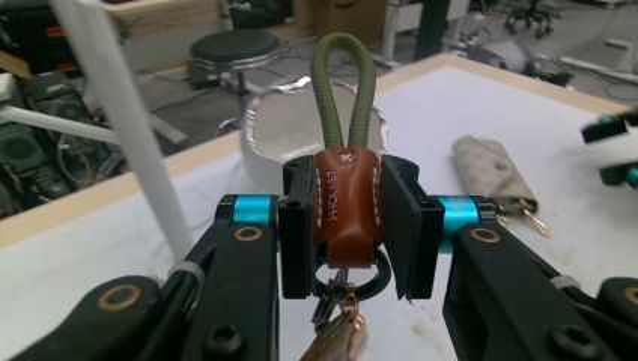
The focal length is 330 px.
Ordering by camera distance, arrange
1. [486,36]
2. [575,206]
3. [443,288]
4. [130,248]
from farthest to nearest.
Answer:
[486,36]
[575,206]
[130,248]
[443,288]

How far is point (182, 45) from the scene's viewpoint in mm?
2158

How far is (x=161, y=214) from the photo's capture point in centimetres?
22.4

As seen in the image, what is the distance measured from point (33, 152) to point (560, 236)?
1.48 m

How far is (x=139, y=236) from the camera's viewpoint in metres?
0.31

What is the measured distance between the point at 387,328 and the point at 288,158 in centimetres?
18.4

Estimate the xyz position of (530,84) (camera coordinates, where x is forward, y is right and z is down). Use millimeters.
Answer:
(580, 378, -171)

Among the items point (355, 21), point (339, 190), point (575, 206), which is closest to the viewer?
point (339, 190)

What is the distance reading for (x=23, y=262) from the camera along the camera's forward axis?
292mm

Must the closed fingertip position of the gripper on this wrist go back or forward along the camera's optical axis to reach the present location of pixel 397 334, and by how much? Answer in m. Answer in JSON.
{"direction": "forward", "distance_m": 0.124}

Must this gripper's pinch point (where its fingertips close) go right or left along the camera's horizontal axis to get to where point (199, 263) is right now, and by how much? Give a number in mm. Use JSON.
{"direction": "left", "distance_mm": 36}

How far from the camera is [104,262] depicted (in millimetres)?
290

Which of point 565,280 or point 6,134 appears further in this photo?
point 6,134

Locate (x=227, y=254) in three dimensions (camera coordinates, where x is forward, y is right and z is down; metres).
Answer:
(0.067, -0.019, 0.015)

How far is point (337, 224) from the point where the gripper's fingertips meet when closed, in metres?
0.02

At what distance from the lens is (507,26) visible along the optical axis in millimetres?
2948

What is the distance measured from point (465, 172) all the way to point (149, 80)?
232.2 centimetres

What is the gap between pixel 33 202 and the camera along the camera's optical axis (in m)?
1.18

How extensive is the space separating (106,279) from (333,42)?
271 millimetres

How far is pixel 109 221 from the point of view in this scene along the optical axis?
0.33m

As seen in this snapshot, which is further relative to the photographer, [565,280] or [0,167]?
[0,167]

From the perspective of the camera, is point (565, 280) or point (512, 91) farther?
point (512, 91)

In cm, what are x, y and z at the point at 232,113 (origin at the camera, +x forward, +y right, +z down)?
(180.1, -47.8, -37.0)

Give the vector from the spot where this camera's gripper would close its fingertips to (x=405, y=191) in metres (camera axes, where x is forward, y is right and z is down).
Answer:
(-0.027, 0.013, -0.004)

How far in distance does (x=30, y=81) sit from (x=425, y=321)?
175.5cm

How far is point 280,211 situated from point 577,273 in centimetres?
30.9

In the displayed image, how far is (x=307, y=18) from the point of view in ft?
8.56
